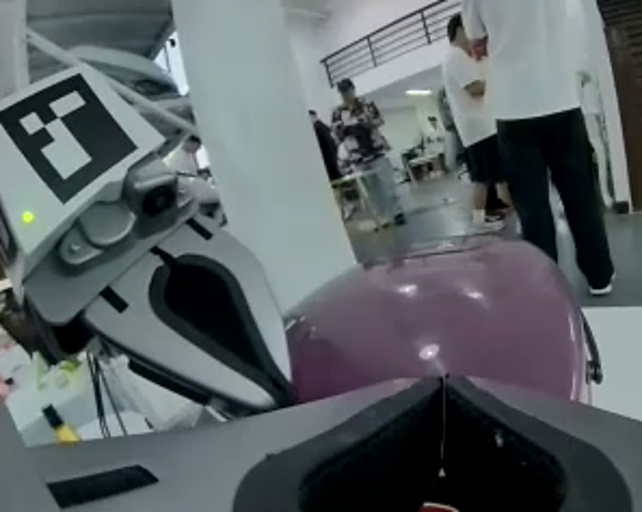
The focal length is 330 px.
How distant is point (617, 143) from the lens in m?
1.44

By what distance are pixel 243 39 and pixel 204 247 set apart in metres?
0.87

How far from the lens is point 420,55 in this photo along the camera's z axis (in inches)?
225.65

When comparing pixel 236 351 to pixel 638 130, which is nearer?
pixel 236 351

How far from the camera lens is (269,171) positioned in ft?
2.96

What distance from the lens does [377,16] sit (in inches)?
228.41

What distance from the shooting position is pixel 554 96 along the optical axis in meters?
0.87

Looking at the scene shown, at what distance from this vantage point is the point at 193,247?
0.19m

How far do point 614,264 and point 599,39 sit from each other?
1.47 meters

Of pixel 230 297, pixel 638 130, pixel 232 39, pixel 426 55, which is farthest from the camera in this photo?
pixel 426 55

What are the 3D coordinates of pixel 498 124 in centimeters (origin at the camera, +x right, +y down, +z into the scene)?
(66.5, -52.1, 107.1)

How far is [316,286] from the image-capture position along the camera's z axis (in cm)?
100.3

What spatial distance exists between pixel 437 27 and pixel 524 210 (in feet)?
20.25

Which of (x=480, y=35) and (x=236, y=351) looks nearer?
(x=236, y=351)

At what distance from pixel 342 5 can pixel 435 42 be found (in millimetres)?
2292

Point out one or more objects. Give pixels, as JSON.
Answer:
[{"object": "lid", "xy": [431, 312]}]

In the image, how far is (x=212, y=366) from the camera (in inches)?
6.33

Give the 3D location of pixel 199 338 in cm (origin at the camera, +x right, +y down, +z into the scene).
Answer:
(-6.1, 4.1, 17.0)
